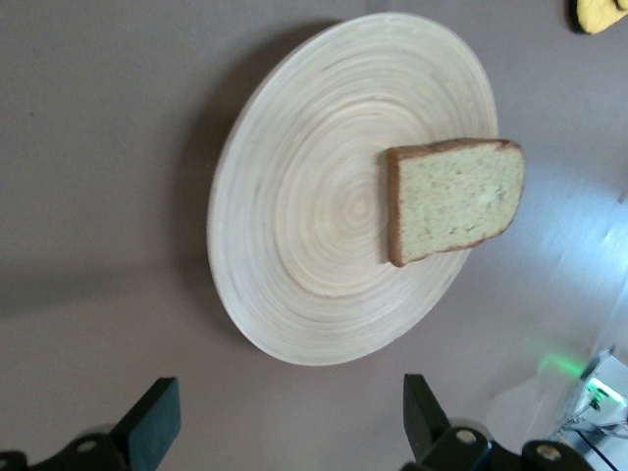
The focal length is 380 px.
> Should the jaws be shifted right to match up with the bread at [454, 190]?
yep
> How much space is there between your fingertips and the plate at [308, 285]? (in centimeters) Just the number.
17.8
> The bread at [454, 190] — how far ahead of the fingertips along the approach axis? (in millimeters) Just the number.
202
